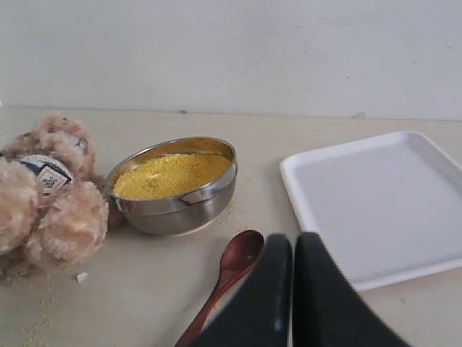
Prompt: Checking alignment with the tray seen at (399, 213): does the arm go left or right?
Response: Right

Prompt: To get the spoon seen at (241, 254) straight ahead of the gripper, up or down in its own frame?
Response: Down

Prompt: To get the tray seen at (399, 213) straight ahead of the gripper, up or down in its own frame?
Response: Down

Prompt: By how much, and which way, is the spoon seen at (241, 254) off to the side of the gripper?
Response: Left by 1.9 inches

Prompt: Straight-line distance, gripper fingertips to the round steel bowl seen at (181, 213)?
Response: Approx. 14.3 inches

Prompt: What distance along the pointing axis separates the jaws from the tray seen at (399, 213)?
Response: Approx. 13.1 inches

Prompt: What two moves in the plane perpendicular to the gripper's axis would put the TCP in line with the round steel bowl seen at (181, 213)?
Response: Left by 4.3 inches / down by 6.2 inches

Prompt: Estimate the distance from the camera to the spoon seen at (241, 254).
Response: Approx. 18.1 inches

